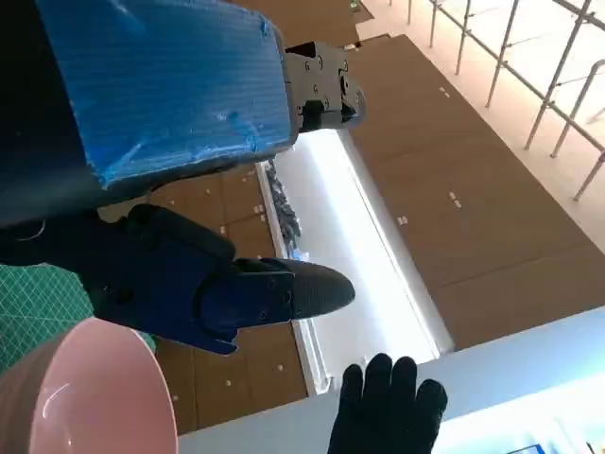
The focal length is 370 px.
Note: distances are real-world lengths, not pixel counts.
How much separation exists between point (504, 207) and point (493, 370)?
140.4cm

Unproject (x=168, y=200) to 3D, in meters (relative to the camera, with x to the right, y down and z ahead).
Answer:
(-0.958, -0.206, 2.673)

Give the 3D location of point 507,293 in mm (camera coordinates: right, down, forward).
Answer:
(1037, 324, 1855)

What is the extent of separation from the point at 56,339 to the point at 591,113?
3.391 metres

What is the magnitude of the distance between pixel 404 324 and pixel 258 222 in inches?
43.42

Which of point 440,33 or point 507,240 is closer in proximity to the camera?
point 507,240

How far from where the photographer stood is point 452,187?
2308mm

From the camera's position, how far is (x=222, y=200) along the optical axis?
8.522 feet

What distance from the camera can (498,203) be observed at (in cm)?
216.7

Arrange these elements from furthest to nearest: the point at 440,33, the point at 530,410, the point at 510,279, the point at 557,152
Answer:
the point at 440,33 → the point at 557,152 → the point at 510,279 → the point at 530,410

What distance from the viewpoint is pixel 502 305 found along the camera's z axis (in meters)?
1.830

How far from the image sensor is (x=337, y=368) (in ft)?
6.386

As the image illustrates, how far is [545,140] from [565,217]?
3.388 feet

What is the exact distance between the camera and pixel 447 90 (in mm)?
2834

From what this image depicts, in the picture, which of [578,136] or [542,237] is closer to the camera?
[542,237]

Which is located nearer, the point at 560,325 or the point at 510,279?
the point at 560,325

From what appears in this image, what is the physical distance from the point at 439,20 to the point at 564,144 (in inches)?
75.76

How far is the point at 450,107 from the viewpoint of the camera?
2.725m

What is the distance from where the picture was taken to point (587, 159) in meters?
2.591

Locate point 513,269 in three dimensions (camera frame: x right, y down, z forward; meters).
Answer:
(1.109, 0.207, 1.921)

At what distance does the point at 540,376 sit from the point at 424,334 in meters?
0.963

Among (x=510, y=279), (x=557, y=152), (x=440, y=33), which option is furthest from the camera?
(x=440, y=33)

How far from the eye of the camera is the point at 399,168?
2492 millimetres
